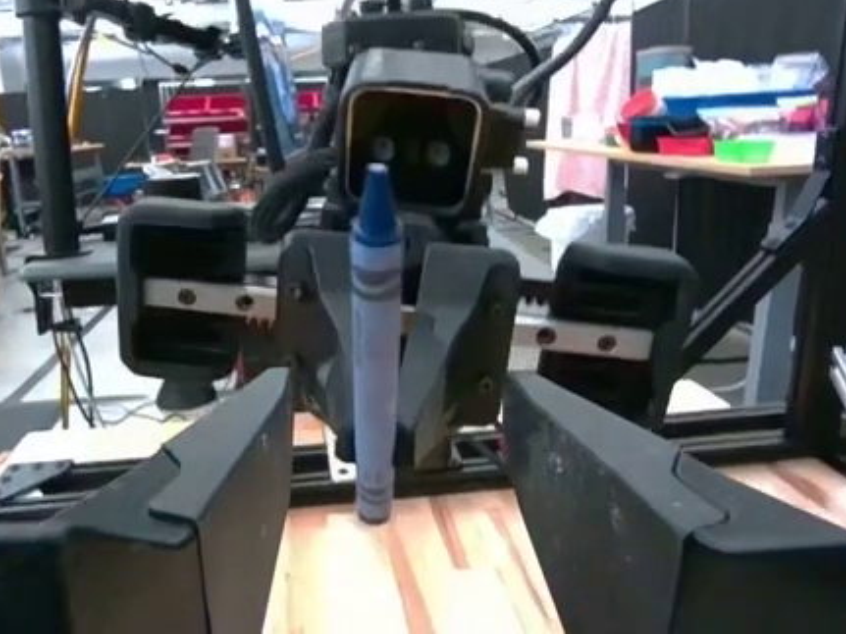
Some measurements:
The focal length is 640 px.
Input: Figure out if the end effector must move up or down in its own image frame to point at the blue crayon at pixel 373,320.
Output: Up
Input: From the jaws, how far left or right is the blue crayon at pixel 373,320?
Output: Left: 0.5 cm
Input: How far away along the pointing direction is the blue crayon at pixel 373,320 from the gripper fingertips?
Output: 0.6 cm
